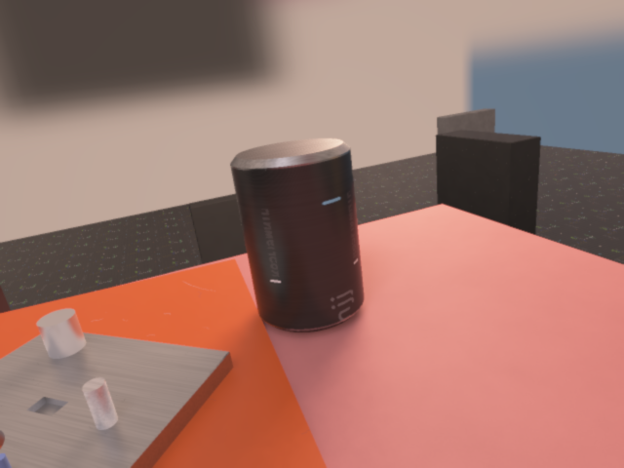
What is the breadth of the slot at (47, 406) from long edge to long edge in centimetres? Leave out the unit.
1
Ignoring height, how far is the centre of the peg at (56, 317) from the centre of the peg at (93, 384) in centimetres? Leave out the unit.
9
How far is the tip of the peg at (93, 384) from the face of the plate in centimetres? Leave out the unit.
2
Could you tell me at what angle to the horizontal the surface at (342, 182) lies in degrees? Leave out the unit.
90
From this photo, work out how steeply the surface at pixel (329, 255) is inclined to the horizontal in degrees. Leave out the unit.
90
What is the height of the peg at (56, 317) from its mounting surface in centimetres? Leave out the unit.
2
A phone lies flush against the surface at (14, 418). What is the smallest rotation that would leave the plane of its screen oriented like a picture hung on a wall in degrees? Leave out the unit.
90
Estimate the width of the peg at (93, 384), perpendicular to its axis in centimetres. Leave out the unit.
1
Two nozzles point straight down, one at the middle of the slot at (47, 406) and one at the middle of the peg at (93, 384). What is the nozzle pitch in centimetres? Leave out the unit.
4
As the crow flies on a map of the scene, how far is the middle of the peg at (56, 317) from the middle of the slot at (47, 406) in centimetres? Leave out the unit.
6
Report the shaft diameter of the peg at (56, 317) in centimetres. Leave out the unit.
2
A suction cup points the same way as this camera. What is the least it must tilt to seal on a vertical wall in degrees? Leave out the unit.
20
